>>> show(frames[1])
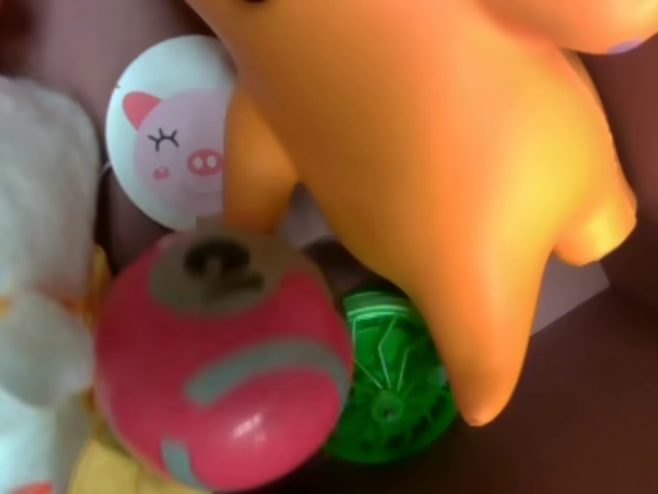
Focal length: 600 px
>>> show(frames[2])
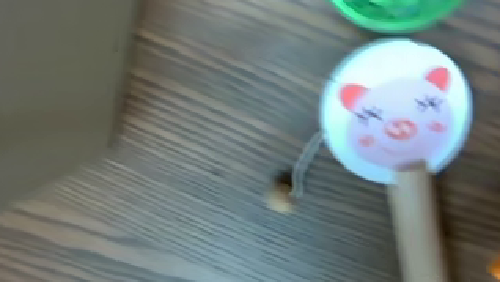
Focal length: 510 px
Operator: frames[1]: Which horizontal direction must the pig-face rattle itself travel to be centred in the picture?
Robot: Right.
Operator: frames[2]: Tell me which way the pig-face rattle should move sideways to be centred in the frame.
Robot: Left.
